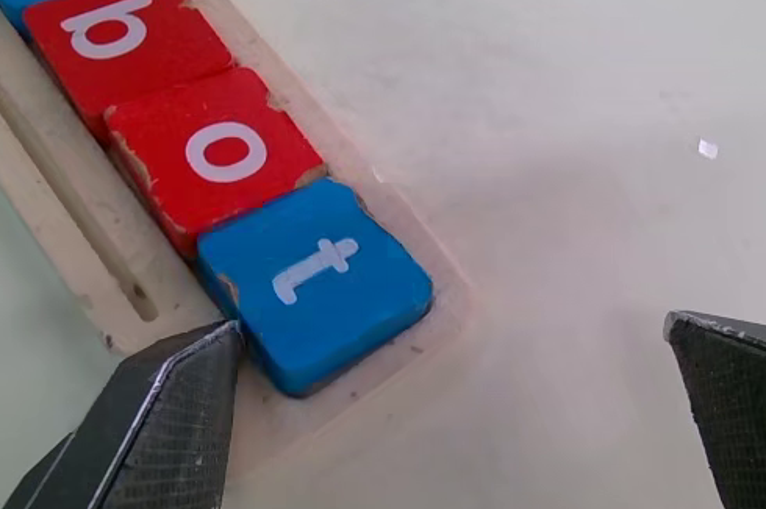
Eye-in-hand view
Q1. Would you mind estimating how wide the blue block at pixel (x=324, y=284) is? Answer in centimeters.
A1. 3.0

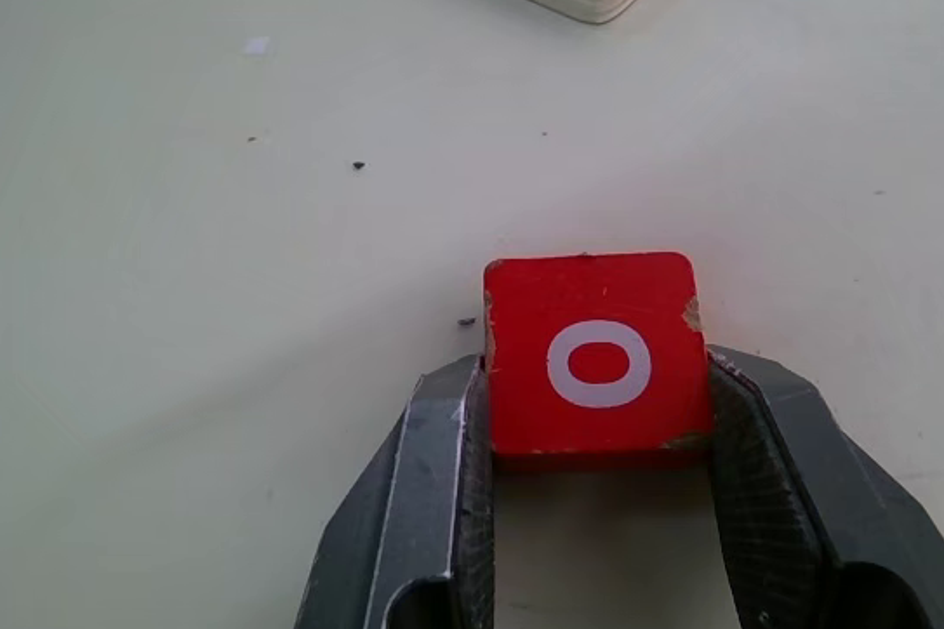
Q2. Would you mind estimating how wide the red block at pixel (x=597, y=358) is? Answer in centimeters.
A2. 3.0

